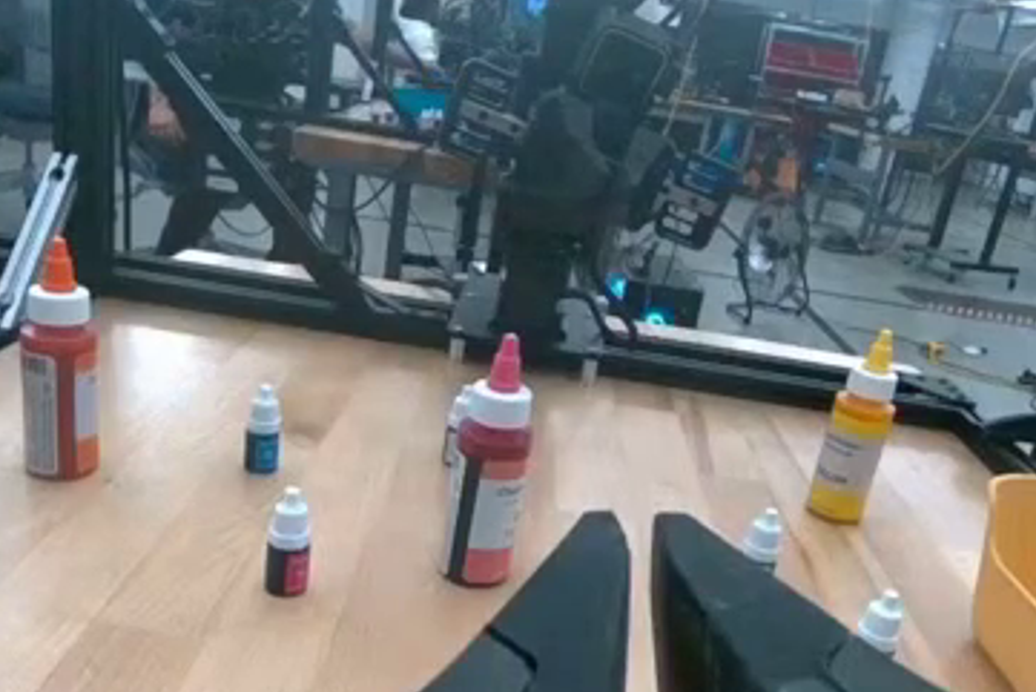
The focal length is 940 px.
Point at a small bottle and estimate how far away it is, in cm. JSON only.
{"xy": [865, 403], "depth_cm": 55.6}
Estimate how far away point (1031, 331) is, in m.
4.83
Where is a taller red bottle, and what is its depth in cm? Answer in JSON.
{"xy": [55, 334], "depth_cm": 45.2}
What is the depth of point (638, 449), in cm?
63.9
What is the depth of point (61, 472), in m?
0.48
